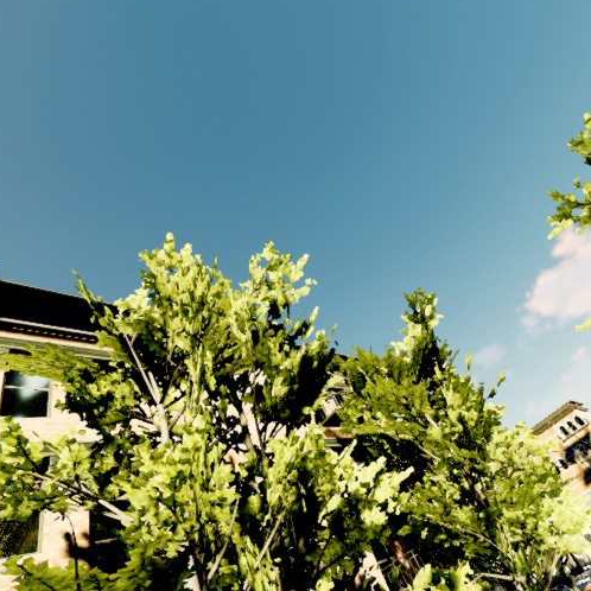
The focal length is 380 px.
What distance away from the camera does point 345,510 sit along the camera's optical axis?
5164 mm

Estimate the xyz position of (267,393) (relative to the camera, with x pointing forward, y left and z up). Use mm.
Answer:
(6842, 472, -1782)

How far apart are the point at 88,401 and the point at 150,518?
10.9ft

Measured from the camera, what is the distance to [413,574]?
12042mm

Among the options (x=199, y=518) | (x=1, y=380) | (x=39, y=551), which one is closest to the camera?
(x=199, y=518)

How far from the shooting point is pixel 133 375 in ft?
26.9

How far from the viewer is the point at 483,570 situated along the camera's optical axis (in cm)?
989

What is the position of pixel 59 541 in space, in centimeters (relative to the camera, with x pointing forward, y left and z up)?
(780, 463, -491)

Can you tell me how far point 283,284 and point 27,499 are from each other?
612 centimetres

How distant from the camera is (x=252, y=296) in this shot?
28.7ft

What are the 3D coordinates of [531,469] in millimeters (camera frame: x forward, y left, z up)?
(8964, -5944, -4393)

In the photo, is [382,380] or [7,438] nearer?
[7,438]

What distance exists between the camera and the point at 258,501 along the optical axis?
17.7 feet

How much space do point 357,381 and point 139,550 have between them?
9.10m

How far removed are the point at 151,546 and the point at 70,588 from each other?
0.71m

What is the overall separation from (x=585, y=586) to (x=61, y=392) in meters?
34.2

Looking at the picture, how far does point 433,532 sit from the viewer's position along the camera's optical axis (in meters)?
10.0

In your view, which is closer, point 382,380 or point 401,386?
point 382,380

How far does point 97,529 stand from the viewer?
840 cm

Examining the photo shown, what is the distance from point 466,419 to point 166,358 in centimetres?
737

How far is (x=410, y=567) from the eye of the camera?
12.2 metres

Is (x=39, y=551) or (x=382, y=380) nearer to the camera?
(x=39, y=551)

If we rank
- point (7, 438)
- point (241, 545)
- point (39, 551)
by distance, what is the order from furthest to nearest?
point (39, 551), point (241, 545), point (7, 438)
